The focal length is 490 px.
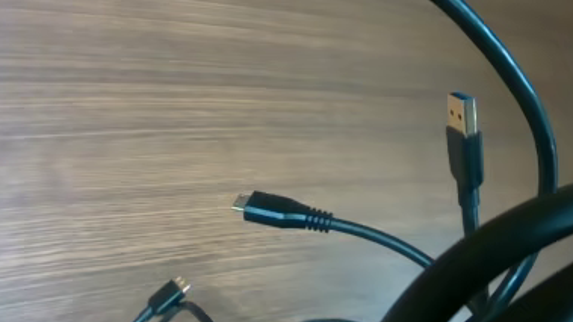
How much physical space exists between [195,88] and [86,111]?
0.294ft

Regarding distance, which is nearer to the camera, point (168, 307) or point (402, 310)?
point (402, 310)

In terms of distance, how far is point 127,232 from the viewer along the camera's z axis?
0.392 metres

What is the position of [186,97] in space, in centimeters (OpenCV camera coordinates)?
(-8.5, -5.5, 45.0)

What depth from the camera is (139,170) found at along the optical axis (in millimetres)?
412

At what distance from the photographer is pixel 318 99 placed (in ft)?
1.633

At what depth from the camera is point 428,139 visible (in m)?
0.528

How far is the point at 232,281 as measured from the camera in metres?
0.402

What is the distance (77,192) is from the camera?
391 millimetres

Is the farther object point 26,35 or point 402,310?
point 26,35

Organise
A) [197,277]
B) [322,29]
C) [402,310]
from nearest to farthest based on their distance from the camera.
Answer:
1. [402,310]
2. [197,277]
3. [322,29]

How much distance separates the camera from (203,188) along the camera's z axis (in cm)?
42.4

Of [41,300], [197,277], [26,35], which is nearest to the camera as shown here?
[41,300]

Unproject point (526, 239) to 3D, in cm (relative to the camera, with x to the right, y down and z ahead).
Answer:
(3.3, 1.1, 6.4)

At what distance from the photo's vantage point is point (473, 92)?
0.581m

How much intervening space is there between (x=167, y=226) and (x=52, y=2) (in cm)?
21.1

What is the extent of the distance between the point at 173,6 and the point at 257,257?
0.246 m

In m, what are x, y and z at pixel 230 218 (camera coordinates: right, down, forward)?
(-0.045, 0.048, 0.422)

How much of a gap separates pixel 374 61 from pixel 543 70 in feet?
0.934

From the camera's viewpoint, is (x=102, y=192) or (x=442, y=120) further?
(x=442, y=120)

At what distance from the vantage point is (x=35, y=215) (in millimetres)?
376

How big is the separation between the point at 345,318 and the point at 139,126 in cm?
23.7

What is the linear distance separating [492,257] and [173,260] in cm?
35.4
